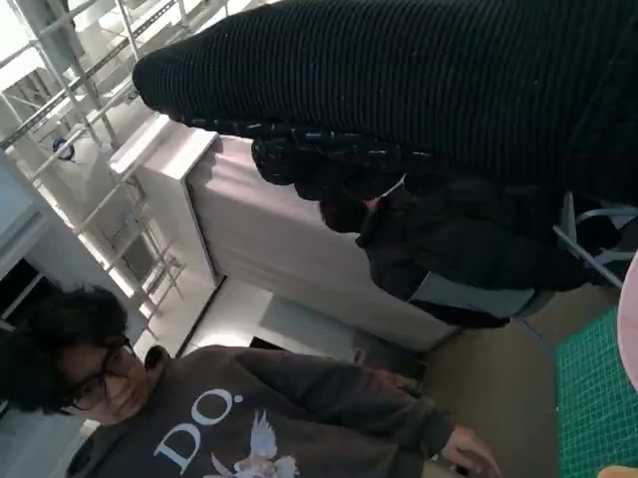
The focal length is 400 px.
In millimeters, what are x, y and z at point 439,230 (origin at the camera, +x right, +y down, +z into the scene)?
(351, -20, 1160)

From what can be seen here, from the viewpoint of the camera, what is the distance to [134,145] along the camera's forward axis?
2832mm

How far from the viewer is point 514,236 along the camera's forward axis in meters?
1.06

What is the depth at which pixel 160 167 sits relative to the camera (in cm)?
310.8

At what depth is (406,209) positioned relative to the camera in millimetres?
1250

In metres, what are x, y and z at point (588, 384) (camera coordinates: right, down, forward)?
(0.287, 0.157, 0.423)

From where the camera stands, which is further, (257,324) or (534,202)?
(257,324)

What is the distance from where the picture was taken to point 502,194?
1100 mm

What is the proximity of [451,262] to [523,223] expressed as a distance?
217 mm

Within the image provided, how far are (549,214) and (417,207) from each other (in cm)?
36.1

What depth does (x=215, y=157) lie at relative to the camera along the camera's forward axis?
328.5cm

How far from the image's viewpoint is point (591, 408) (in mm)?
405

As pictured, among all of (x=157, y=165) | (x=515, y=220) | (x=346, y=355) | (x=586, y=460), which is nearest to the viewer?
(x=586, y=460)

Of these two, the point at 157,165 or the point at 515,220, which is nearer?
the point at 515,220

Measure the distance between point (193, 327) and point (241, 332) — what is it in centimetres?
55.6

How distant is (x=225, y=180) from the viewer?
3214mm

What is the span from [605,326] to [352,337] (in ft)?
13.51

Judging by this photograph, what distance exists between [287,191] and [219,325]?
7.024 ft

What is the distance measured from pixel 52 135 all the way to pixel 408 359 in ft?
12.16

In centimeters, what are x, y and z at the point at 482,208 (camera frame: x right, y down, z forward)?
(45.8, -8.0, 111.0)

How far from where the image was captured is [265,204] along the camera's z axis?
10.200 ft

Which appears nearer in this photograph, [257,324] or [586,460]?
[586,460]

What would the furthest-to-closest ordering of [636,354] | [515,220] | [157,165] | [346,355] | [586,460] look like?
[346,355] > [157,165] > [515,220] > [586,460] > [636,354]
